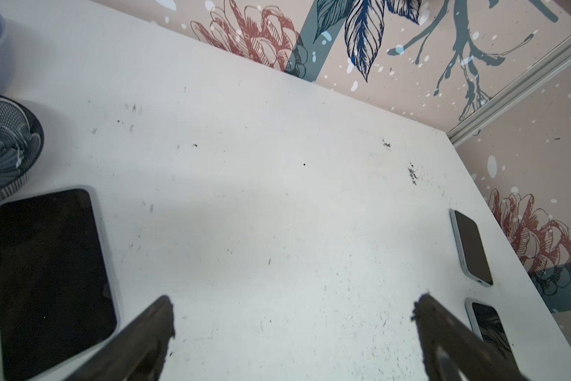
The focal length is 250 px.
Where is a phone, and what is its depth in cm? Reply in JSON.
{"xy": [56, 305], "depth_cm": 20.9}
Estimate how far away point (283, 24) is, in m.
0.53
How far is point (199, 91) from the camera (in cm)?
43.3
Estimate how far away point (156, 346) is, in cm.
8.3
